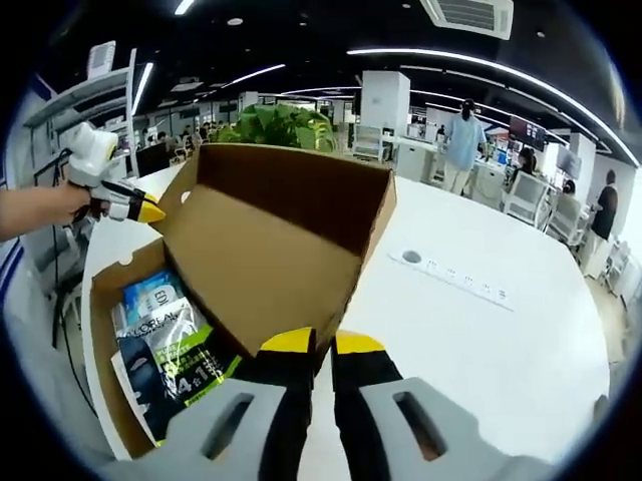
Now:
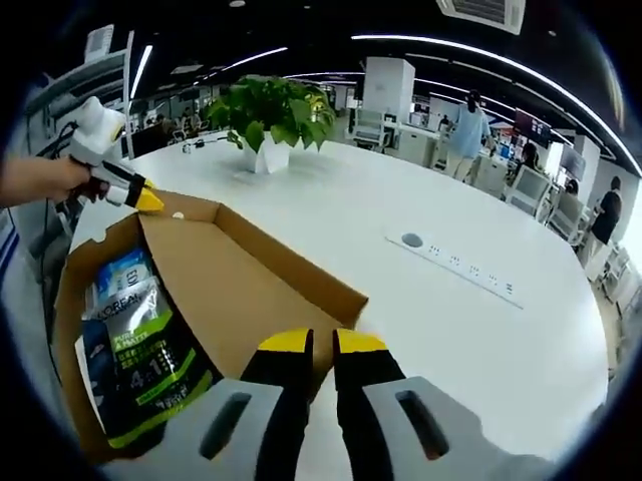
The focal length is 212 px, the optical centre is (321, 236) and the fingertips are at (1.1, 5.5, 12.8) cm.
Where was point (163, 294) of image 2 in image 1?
[198, 311]
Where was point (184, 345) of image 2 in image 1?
[229, 353]
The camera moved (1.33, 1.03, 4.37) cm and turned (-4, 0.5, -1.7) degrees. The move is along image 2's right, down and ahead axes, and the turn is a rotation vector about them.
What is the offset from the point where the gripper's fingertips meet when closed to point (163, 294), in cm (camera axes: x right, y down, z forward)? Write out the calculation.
In image 1: (198, 311)
Lens distortion: too large to triangulate
Depth ≈ 16.0 cm
Right of the camera ≈ -15.7 cm
Down from the camera ≈ 5.7 cm
From the fingertips = (right, down, depth) − fingertips = (-15.7, 5.7, 16.0) − (1.1, 5.5, 12.8) = (-16.8, 0.2, 3.2) cm
Would closing now pinch that exact spot? no
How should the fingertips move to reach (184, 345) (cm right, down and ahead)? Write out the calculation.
In image 1: (229, 353)
Lens distortion: too large to triangulate
Depth ≈ 11.7 cm
Right of the camera ≈ -10.2 cm
Down from the camera ≈ 8.0 cm
From the fingertips = (right, down, depth) − fingertips = (-10.2, 8.0, 11.7) − (1.1, 5.5, 12.8) = (-11.3, 2.5, -1.1) cm
Would closing now pinch that exact spot? no
